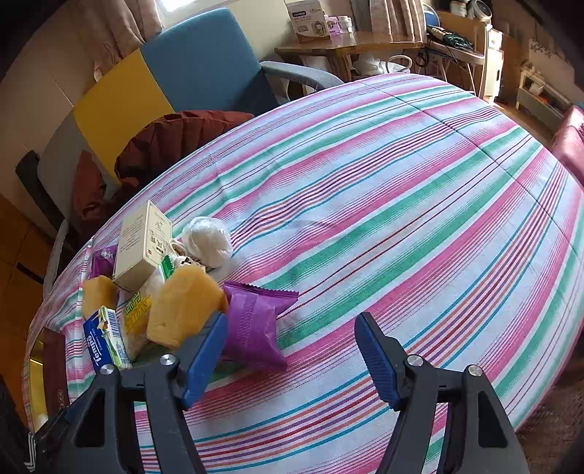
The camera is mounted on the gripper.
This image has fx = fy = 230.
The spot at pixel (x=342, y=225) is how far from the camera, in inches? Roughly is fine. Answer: 8
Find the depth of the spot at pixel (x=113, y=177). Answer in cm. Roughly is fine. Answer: 68
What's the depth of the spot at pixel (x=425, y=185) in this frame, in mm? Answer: 191
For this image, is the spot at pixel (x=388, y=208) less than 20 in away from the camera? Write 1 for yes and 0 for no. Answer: 1
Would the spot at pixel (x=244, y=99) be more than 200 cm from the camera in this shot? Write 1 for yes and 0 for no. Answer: 0
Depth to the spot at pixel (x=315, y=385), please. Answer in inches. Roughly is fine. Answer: 5
